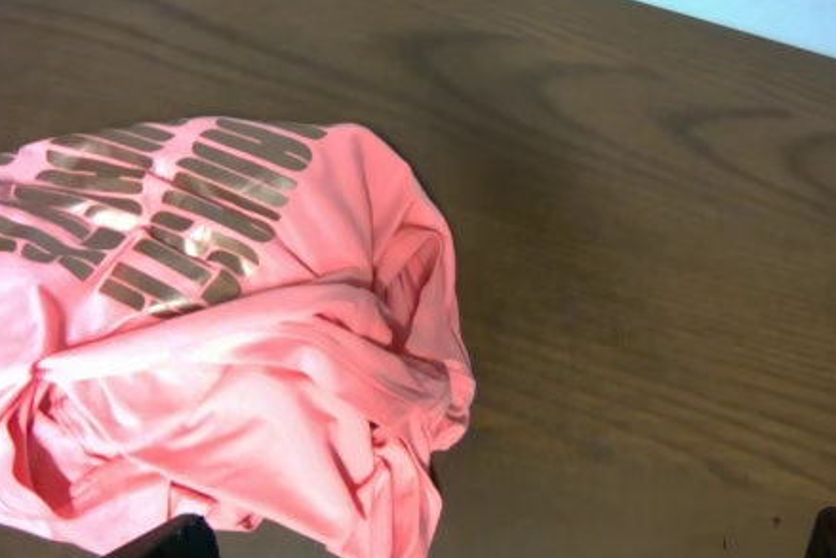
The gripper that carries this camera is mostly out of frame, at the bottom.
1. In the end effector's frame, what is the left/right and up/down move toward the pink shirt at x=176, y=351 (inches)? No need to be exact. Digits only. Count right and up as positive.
[-6, -3]
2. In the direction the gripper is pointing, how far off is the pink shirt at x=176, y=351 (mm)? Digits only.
197
